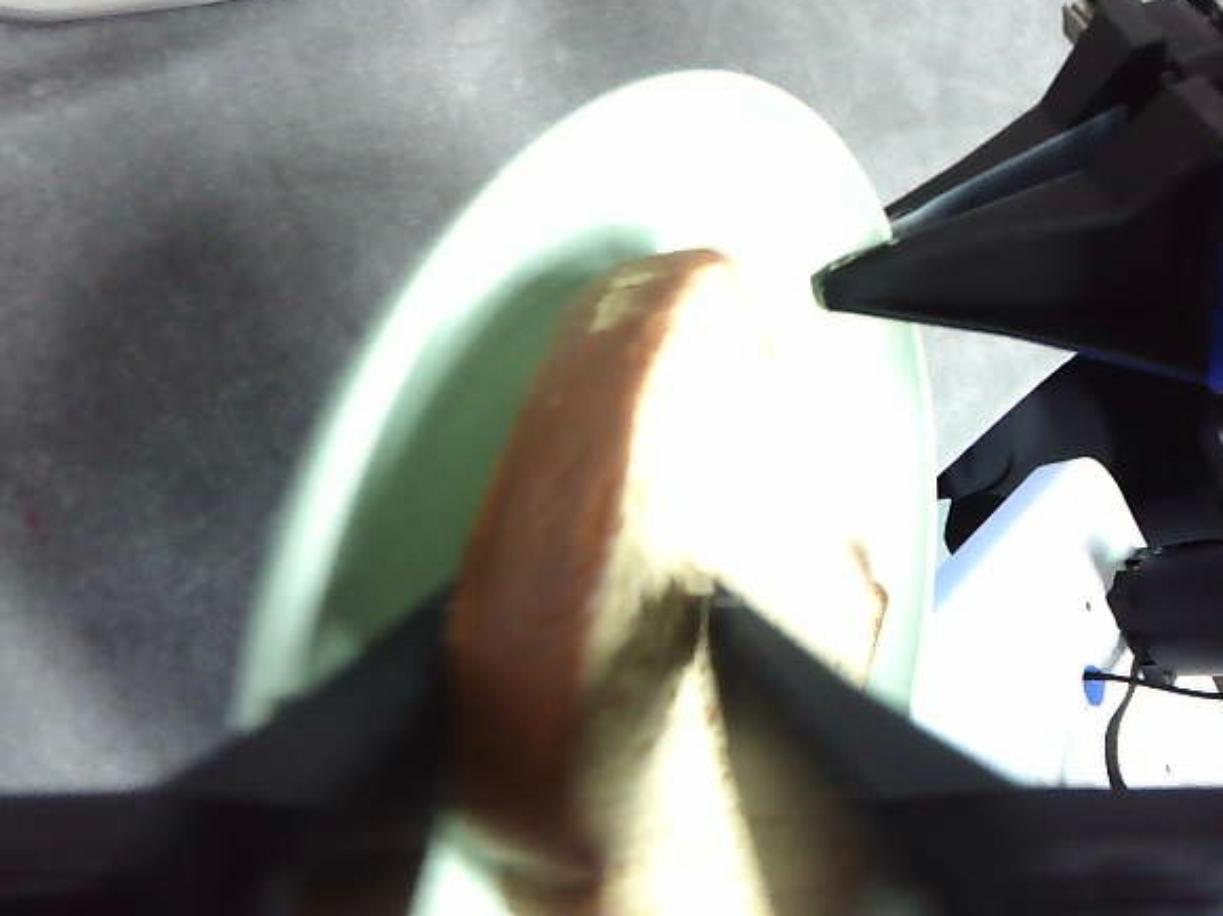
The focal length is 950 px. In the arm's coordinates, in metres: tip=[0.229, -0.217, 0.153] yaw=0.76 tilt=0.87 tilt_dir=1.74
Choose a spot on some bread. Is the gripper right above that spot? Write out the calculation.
Bread: at (649, 462)
Spot straight below the gripper: (587, 604)
Error right in the picture ≈ -0.010 m (measured parallel to the ground, though from here the point appears right of the landing spot)
Error up in the picture ≈ 0.012 m
Picture right, in the arm's axes = (cos(yaw), sin(yaw)) = (cos(0.76), sin(0.76)) = (0.725, 0.689)
Picture up, in the arm's axes = (-sin(yaw), cos(yaw)) = (-0.689, 0.725)
Move = error right * picture right + error up * picture up = -0.010 * (0.725, 0.689) + 0.012 * (-0.689, 0.725) = (-0.016, 0.002) m
Target = tip + move = (0.229, -0.217) + (-0.016, 0.002) = (0.213, -0.215) m
Distance to move = sqrt((-0.016)^2 + 0.002^2) = 0.016 m
Lined up (within 0.02 m)? 0.016 < 0.02, so yes
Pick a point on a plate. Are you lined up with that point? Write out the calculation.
Plate: at (702, 158)
Spot straight below the gripper: (587, 604)
Error right in the picture ≈ 0.023 m
Error up in the picture ≈ 0.079 m
Picture right, in the arm's axes = (cos(yaw), sin(yaw)) = (cos(0.76), sin(0.76)) = (0.725, 0.689)
Picture up, in the arm's axes = (-sin(yaw), cos(yaw)) = (-0.689, 0.725)
Move = error right * picture right + error up * picture up = 0.023 * (0.725, 0.689) + 0.079 * (-0.689, 0.725) = (-0.038, 0.073) m
Target = tip + move = (0.229, -0.217) + (-0.038, 0.073) = (0.191, -0.144) m
Distance to move = sqrt((-0.038)^2 + 0.073^2) = 0.082 m
Lined up (within 0.02 m)? 0.082 >= 0.02, so no
